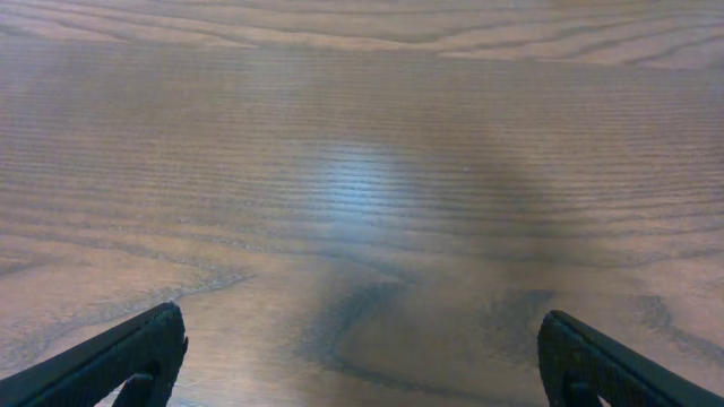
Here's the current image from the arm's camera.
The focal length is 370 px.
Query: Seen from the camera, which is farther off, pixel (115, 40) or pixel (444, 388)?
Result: Pixel (115, 40).
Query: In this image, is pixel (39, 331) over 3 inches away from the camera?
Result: Yep.
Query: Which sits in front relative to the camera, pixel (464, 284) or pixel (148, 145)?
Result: Pixel (464, 284).
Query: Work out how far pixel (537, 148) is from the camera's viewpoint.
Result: 9.3 inches.
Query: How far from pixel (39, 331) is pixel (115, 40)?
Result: 8.5 inches.
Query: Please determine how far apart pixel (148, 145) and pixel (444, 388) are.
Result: 8.7 inches.
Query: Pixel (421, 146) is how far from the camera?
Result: 9.3 inches.
